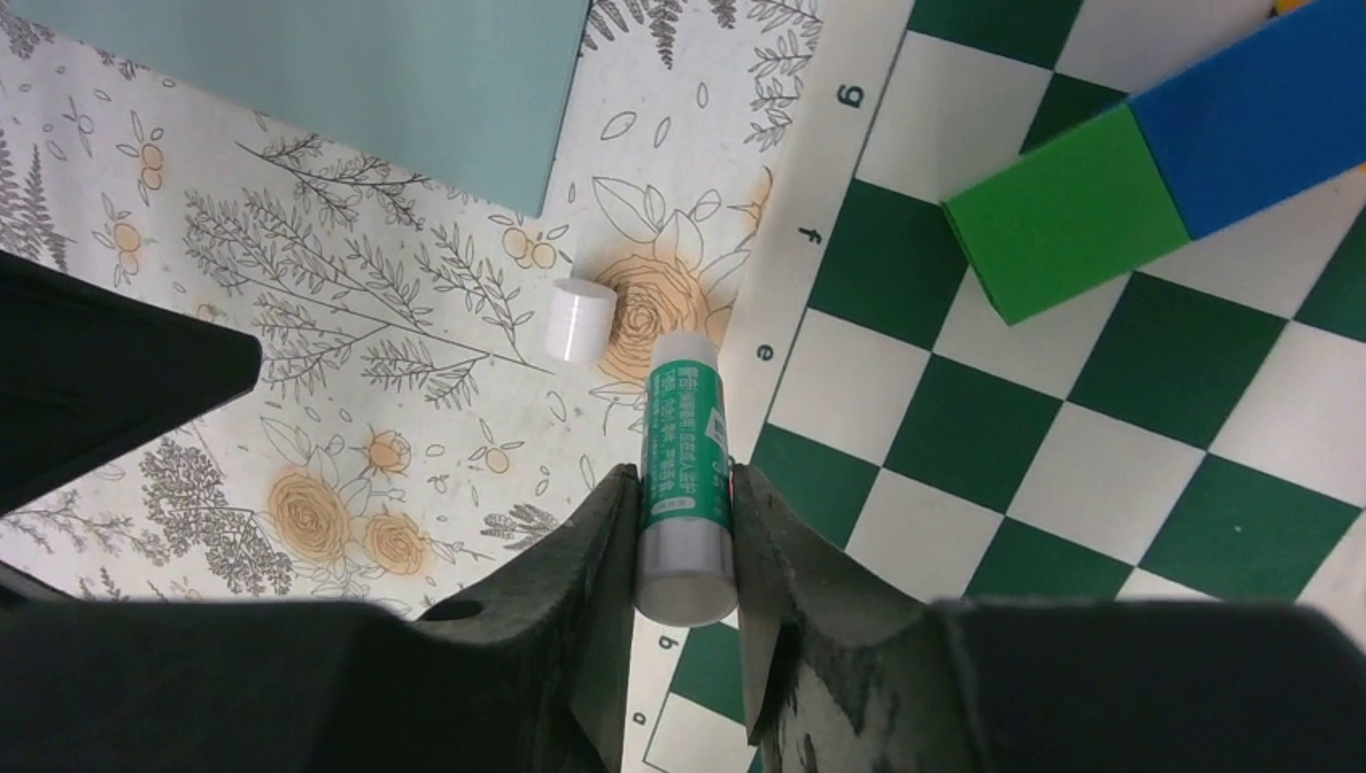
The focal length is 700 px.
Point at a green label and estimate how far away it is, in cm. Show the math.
Position in the image: (685, 466)
Endpoints: (645, 445), (725, 445)
Span in pixels = 725 - 645 = 80 px
True span ≈ 1.7 cm
Distance from the camera = focal length · true span / span in pixels = 700 · 1.7 / 80 = 14.9 cm
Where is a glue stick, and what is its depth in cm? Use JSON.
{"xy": [685, 554], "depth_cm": 12.4}
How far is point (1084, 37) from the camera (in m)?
0.163
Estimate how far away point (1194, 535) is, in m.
0.187
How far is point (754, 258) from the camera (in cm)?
20.0
